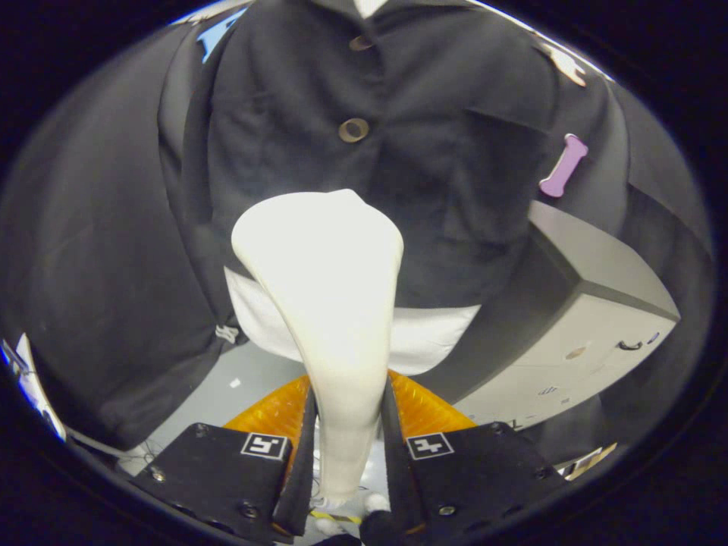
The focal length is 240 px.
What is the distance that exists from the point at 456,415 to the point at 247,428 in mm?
89

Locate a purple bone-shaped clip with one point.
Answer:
[563,165]

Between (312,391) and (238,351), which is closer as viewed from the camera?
(312,391)

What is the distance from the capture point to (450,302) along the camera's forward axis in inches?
9.19

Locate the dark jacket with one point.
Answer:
[393,136]

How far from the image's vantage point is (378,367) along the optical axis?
0.12m

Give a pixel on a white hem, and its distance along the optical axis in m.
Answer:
(423, 337), 0.273 m

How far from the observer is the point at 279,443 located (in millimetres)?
59

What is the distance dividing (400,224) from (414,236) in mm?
16

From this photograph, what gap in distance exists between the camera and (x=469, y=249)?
0.20 metres

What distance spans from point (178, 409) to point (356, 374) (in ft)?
4.58

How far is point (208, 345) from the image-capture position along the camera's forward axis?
109.6 centimetres

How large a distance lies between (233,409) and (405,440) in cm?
120.7

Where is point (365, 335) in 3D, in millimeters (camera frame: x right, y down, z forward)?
(1, 37, 124)

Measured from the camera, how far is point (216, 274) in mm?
1007

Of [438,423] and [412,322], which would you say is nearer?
[438,423]

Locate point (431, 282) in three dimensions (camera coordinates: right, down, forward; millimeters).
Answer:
(63, 10, 221)

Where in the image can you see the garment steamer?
(326,280)

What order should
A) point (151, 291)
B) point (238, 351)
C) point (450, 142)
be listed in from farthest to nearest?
point (238, 351)
point (151, 291)
point (450, 142)

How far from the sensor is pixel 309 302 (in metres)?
0.12

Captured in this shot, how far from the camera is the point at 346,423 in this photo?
10.2 centimetres
